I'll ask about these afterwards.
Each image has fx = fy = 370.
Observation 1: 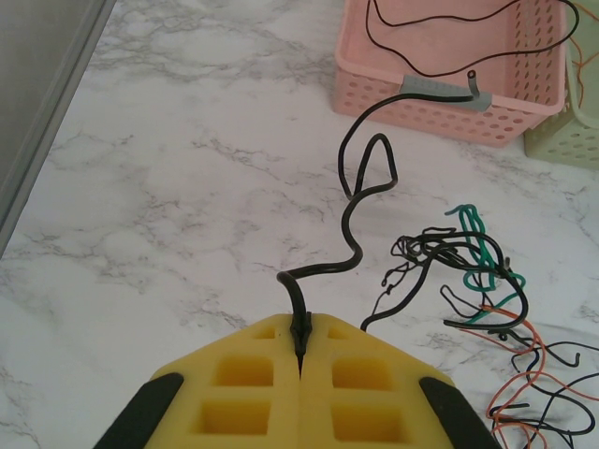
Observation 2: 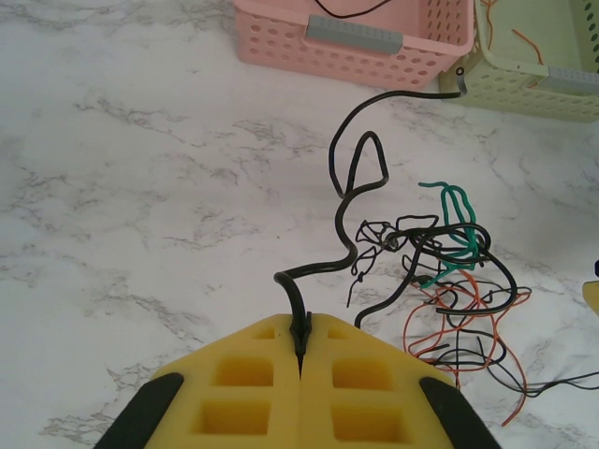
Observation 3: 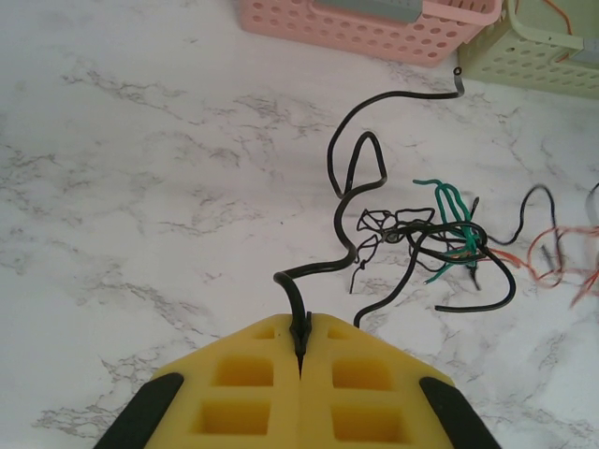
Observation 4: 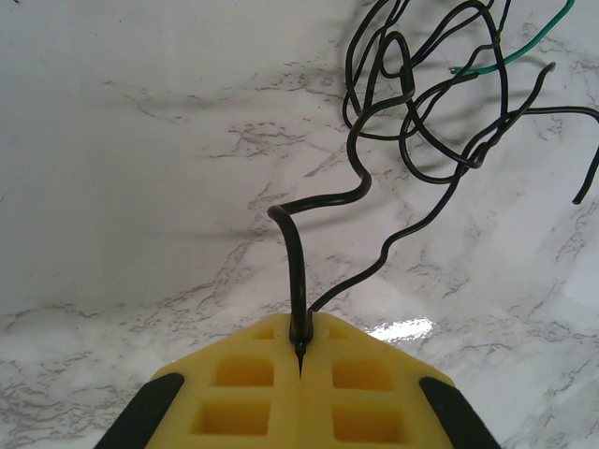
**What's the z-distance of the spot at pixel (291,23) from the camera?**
14.9 cm.

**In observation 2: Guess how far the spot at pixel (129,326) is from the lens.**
28.7 cm.

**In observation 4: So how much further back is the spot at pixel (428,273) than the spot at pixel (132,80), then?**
3.7 cm.

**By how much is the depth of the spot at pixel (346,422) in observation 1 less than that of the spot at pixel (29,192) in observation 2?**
23.9 cm.

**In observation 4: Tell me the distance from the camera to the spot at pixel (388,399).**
5.9 cm.

